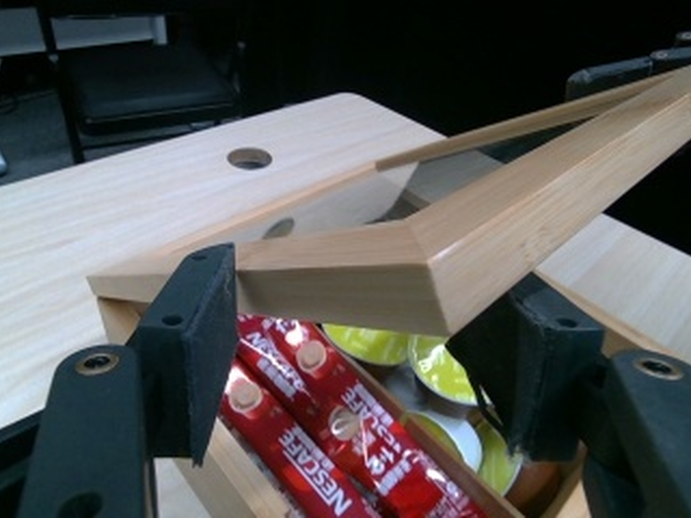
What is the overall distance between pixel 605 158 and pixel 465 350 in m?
0.054

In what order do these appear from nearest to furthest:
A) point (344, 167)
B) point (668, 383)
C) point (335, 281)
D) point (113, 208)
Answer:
point (668, 383) → point (335, 281) → point (113, 208) → point (344, 167)

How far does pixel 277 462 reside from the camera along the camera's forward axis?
19.2 cm

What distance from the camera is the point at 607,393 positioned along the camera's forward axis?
0.227 feet

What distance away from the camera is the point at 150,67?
1.219 metres

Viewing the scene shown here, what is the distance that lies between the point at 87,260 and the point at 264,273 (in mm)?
323

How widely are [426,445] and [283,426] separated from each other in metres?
0.064

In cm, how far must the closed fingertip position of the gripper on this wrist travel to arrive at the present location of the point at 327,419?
11.1

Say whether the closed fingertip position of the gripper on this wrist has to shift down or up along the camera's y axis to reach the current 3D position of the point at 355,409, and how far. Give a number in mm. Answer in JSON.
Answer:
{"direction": "down", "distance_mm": 61}

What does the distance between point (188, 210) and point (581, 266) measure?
0.365 meters

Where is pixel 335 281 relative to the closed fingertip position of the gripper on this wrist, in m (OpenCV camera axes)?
(-0.003, -0.003, -0.026)

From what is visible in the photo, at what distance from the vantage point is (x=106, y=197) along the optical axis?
42.6 cm

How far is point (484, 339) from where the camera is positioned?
0.092 meters

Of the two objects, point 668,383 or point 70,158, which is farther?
point 70,158

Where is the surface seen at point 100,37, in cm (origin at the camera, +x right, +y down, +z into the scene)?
(-91.7, -82.8, 167.4)

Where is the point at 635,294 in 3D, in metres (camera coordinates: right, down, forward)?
(0.250, 0.031, 0.424)

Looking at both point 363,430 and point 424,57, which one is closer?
point 363,430

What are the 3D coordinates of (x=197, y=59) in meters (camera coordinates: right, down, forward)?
(-0.424, -0.571, 1.305)

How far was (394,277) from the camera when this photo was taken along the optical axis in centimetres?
7.8

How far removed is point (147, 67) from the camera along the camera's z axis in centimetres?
121.7

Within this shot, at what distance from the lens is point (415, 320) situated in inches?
3.16

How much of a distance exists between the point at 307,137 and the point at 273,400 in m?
0.422

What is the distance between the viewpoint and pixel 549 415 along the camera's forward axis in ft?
0.251

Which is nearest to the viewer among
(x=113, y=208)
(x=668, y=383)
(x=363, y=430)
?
(x=668, y=383)

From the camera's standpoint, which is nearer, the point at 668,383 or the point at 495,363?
the point at 668,383

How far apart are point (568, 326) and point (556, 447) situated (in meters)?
0.020

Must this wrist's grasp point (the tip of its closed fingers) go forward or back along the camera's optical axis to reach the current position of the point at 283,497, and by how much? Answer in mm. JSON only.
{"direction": "forward", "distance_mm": 73}
